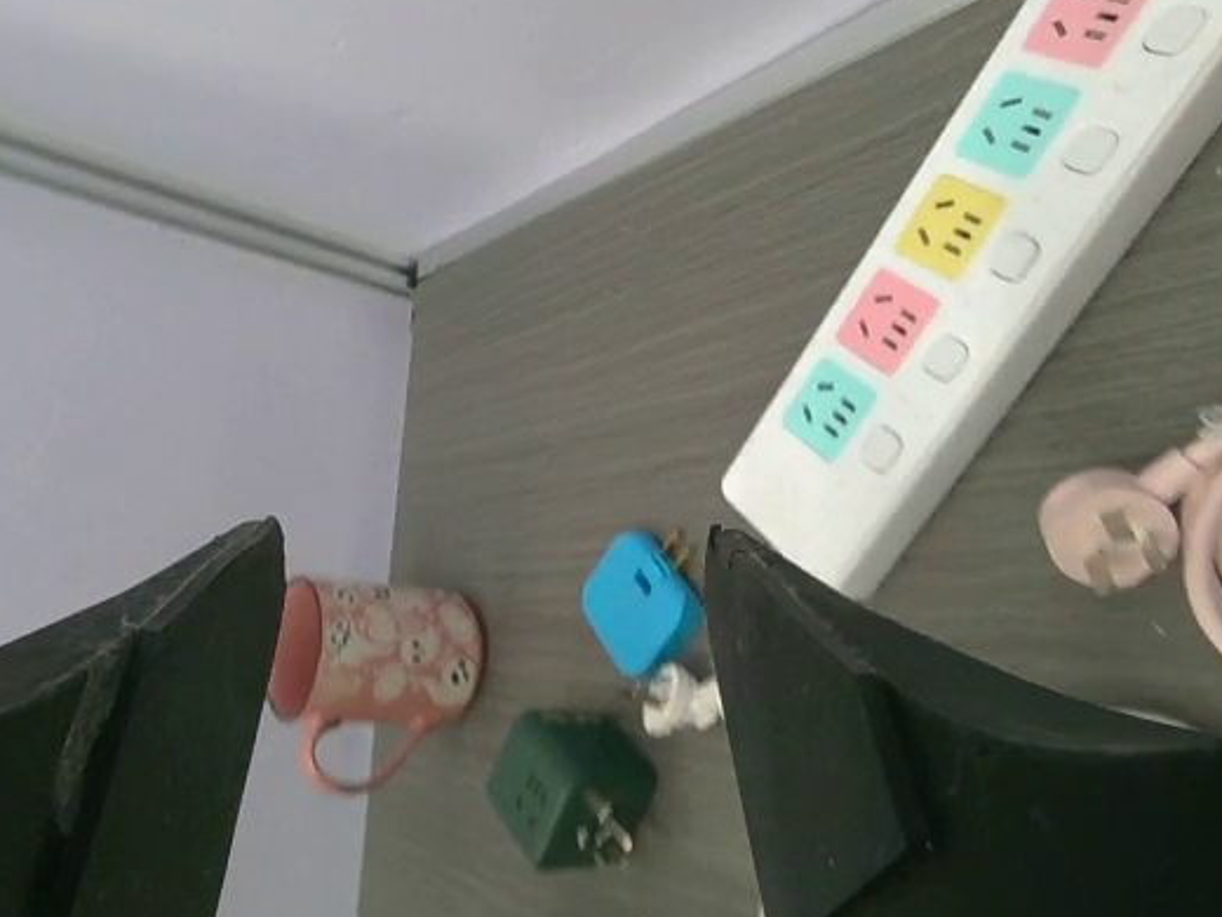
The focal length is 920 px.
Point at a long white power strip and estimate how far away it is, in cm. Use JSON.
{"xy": [1119, 67], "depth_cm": 30.9}
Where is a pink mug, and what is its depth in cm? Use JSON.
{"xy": [367, 654], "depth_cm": 53.7}
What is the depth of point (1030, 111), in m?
0.331
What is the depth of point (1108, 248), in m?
0.316
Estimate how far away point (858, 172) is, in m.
0.426
